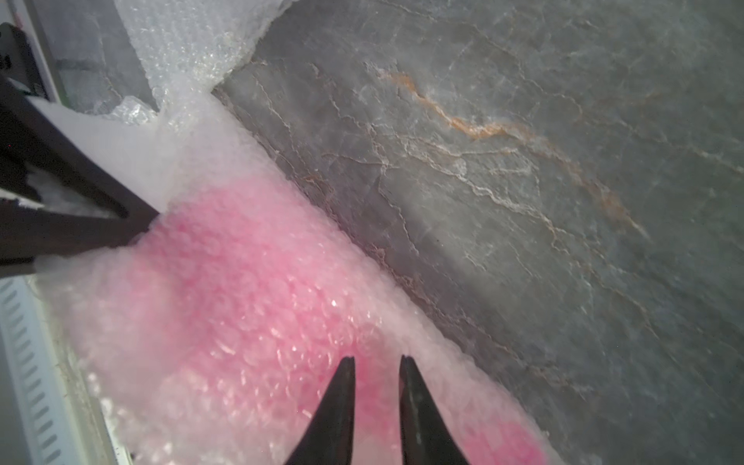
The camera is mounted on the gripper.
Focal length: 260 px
Should the hand be moved left or right to match up with the bubble wrap sheet located at (241, 304)?
left
Along the line the hand is pointing, how far ahead of the fingertips does the bubble wrap sheet located at (241, 304) lie? Give it in m.
0.014 m
In the gripper's frame of reference, is the bubble wrap sheet located at (241, 304) up or down from the jaws' axis, and how much? Give it in m.
up by 0.018 m
